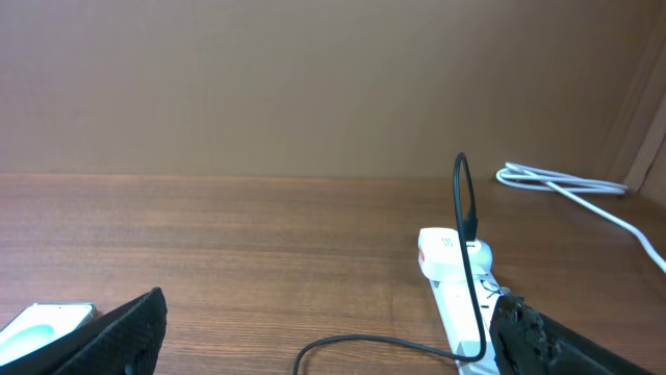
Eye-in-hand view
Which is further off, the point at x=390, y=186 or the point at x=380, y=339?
Looks like the point at x=390, y=186.
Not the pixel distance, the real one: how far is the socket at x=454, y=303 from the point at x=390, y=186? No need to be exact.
Close to 31 centimeters.
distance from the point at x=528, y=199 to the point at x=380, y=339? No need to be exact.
approx 41 centimeters
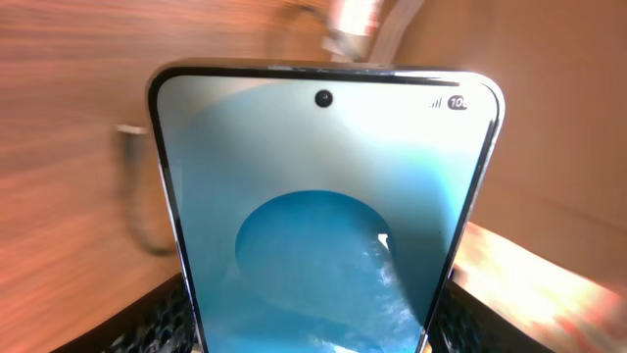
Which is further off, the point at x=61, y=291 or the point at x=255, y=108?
Looks like the point at x=61, y=291.
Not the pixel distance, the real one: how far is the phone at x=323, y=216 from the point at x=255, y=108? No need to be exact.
Close to 3 centimeters.
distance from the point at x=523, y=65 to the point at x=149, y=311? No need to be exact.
approx 80 centimeters
